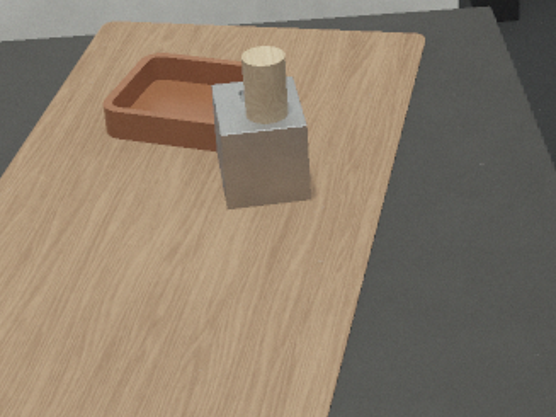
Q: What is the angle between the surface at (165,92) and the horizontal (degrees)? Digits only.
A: 0
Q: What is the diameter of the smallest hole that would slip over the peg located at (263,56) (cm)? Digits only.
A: 2.9
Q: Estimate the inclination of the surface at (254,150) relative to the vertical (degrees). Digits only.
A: 0
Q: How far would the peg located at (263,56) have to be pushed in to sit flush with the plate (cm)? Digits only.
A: 4.4
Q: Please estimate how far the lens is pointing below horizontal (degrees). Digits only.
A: 33
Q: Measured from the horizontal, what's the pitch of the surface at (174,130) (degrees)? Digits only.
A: 90
